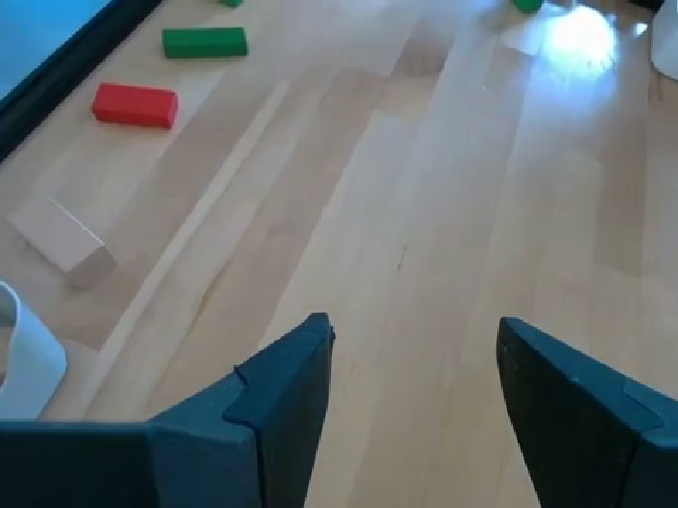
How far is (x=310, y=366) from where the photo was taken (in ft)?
0.268

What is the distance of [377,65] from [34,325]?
0.381 m

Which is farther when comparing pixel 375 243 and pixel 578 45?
pixel 578 45

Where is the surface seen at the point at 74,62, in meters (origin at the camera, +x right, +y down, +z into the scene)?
(-0.227, -0.165, 0.411)

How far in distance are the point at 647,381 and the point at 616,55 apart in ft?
1.354

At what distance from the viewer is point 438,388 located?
32.4 centimetres

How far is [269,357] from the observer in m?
0.082

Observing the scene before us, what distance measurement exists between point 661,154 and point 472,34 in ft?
0.819

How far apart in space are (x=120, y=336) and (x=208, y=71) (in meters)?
0.262

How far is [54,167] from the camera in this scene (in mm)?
375

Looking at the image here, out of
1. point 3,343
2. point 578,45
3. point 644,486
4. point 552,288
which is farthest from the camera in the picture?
point 578,45

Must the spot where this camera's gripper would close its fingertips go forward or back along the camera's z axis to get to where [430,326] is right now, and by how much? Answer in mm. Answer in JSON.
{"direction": "forward", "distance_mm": 238}

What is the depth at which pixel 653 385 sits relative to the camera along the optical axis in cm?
34.1

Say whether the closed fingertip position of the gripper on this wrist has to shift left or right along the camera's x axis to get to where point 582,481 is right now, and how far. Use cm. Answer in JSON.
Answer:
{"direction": "right", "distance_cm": 1.9}

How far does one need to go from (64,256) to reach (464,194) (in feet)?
1.029

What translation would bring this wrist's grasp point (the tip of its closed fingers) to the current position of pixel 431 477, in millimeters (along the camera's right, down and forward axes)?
(43, 127, 187)

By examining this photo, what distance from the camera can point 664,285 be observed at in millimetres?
387

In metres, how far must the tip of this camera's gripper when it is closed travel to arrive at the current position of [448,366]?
0.241

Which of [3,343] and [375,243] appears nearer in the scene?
[3,343]

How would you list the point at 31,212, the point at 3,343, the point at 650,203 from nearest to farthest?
the point at 3,343
the point at 31,212
the point at 650,203

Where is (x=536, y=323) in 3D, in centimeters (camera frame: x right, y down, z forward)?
(15.9, 5.6, 35.6)

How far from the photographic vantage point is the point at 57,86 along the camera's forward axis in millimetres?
399

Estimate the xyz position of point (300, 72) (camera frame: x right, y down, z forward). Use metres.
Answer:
(-0.037, -0.180, 0.458)

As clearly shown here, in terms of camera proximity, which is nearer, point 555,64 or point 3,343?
point 3,343

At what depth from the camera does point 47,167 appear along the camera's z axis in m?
0.374

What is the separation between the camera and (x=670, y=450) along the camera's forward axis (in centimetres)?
4.9

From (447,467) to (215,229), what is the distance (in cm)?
24.3
